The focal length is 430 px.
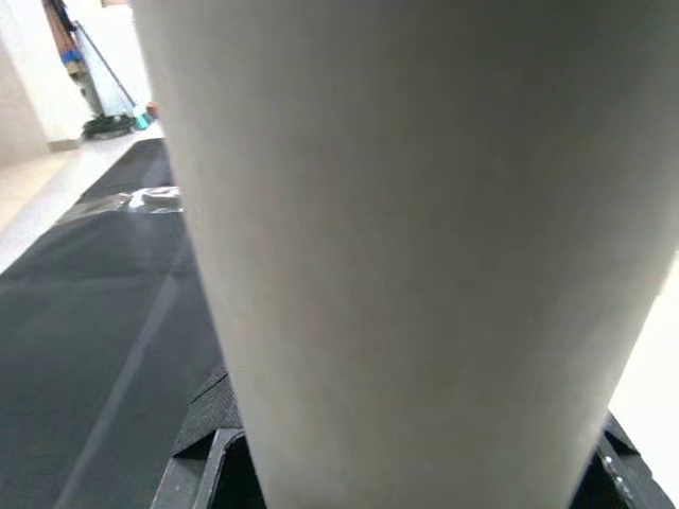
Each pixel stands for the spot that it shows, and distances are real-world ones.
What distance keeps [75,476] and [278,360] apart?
19.6 cm

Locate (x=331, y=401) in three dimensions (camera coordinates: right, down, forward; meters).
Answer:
(-0.001, 0.019, 0.054)

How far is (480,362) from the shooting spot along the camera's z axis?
1.90 inches

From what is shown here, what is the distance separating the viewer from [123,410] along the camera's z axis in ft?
0.713

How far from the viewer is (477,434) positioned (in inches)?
2.14

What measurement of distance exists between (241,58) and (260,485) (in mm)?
58

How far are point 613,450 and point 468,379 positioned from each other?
33 mm

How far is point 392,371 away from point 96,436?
0.213 meters

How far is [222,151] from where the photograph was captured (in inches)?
1.75

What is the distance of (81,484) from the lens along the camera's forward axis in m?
0.188

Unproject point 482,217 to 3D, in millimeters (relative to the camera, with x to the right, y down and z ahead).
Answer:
(14, -3, 43)

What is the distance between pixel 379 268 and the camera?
45 mm

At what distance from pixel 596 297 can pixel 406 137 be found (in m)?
0.027

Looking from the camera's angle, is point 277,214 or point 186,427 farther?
point 186,427

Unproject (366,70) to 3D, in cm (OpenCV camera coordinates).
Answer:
(0.2, -1.6, 4.0)

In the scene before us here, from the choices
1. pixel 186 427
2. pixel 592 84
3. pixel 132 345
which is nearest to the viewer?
pixel 592 84

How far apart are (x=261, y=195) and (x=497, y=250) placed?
0.96 inches

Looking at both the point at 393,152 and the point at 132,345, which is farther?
the point at 132,345

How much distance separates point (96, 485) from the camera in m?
0.187

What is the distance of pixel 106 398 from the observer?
225 millimetres

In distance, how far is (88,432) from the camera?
209mm

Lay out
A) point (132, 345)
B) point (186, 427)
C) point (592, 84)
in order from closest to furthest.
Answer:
point (592, 84), point (186, 427), point (132, 345)
